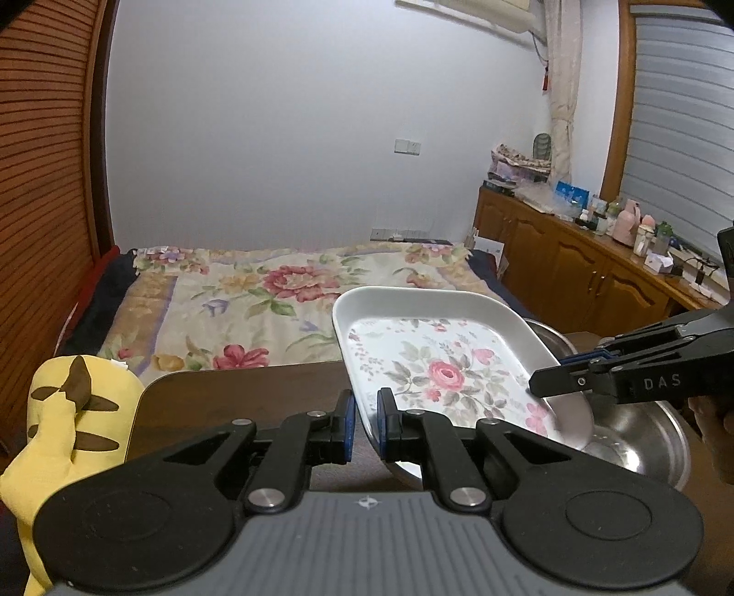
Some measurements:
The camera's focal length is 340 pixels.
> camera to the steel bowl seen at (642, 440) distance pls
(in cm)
27.7 cm
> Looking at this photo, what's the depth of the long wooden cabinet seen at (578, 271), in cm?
149.6 cm
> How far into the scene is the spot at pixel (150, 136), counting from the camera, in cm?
150.8 cm
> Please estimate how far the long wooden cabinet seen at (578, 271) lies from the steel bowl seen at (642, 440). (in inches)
58.3 in
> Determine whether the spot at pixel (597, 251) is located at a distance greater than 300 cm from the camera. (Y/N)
N
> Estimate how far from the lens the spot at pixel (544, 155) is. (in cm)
206.3 cm
